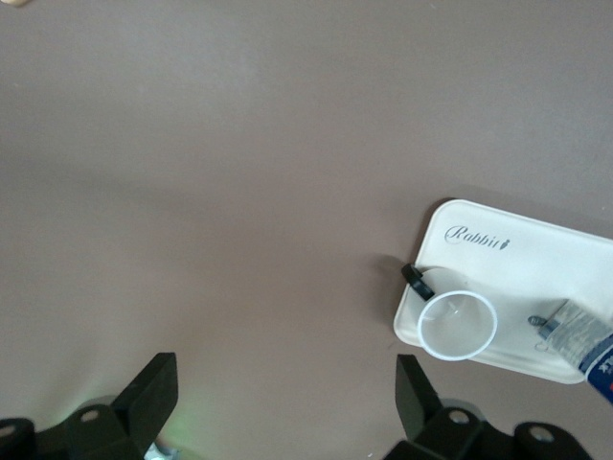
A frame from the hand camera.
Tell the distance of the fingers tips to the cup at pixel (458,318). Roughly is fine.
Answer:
43 cm
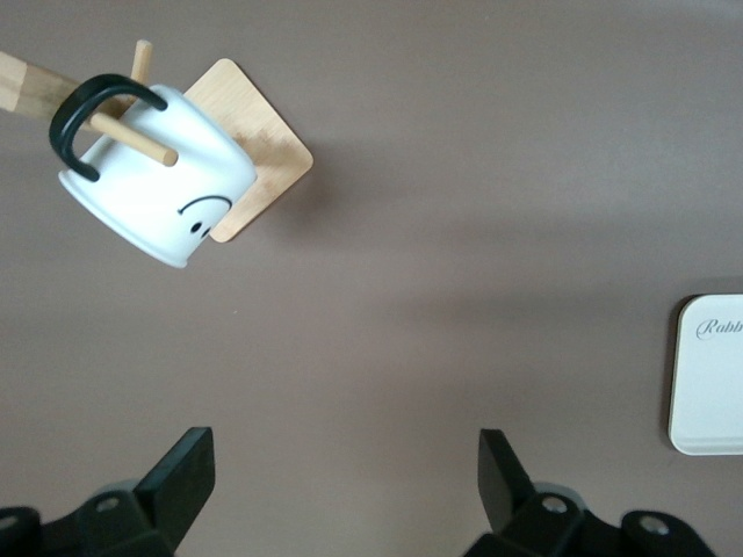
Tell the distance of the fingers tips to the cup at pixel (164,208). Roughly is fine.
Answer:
19 cm
